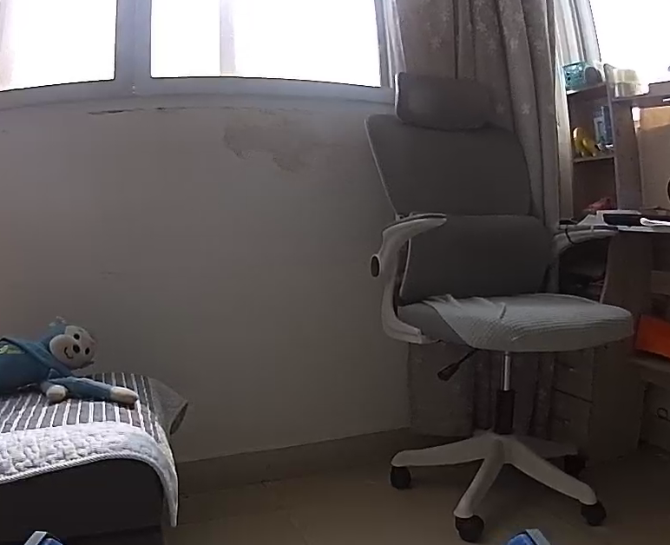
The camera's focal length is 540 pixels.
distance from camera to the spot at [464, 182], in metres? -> 1.4 m
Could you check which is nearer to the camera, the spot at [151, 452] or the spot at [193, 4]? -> the spot at [151, 452]
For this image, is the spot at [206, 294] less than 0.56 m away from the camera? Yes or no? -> no
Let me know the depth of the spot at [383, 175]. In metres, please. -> 1.4 m
